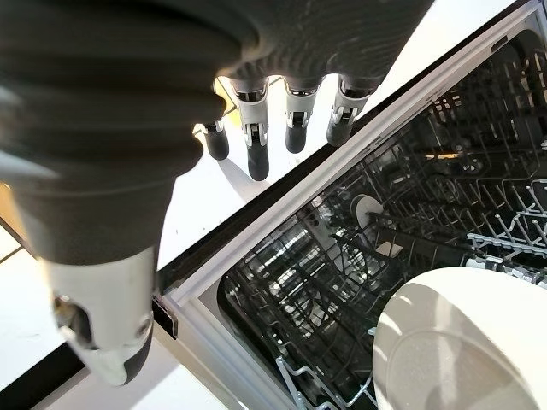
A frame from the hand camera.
Prompt: How far into the scene is pixel (x=473, y=334), counting from the camera?
Response: 18.8 cm

Prompt: distance from camera to pixel (x=469, y=313)?
Response: 19.0 cm

Prompt: Camera distance of pixel (x=508, y=127)?
Response: 43.0 cm

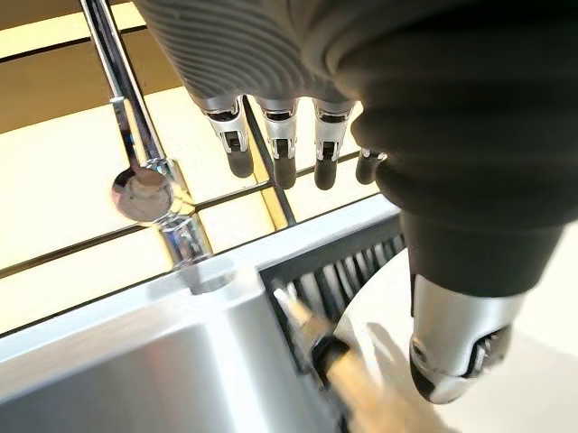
Prompt: How far into the scene is pixel (x=69, y=343), counting from the camera?
Response: 28.1 cm

Prompt: distance from camera to pixel (x=479, y=188)?
Response: 5.3 cm

Prompt: Camera distance of pixel (x=534, y=193)?
Response: 5.0 cm

